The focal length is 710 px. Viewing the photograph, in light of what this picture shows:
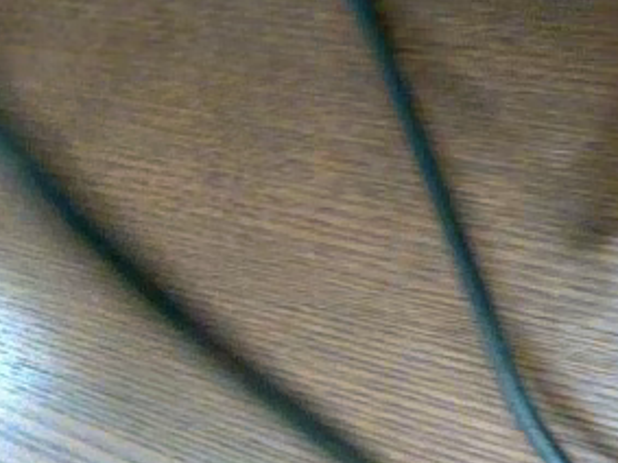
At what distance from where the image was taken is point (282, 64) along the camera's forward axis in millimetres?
135

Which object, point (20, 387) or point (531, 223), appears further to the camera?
point (20, 387)

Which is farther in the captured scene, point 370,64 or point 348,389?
point 348,389

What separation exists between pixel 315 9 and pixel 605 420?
0.093m

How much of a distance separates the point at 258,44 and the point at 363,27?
2.2 centimetres

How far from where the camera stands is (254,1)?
133 millimetres

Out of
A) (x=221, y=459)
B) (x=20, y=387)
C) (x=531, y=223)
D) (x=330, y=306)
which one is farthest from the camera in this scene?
(x=20, y=387)

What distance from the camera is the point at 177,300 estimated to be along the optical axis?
0.163 metres

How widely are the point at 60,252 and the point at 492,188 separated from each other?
0.105 m

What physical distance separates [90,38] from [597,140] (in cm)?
10.4

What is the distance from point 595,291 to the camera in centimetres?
12.5

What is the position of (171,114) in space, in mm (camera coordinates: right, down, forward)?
(-29, -25, 148)

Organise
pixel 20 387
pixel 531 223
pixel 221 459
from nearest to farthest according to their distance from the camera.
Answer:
pixel 531 223 < pixel 221 459 < pixel 20 387

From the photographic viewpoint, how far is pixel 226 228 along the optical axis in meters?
0.152

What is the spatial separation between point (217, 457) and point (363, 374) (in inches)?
1.87

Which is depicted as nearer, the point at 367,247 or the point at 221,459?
the point at 367,247

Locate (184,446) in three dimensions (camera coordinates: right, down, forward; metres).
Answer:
(-0.030, 0.052, 0.176)

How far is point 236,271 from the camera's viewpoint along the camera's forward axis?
0.154m

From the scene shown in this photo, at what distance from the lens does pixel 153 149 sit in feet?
0.501

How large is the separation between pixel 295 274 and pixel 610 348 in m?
0.061

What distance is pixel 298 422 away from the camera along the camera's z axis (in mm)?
160

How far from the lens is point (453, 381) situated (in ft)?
0.464

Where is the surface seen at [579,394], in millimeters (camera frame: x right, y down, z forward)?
(50, 30, 132)
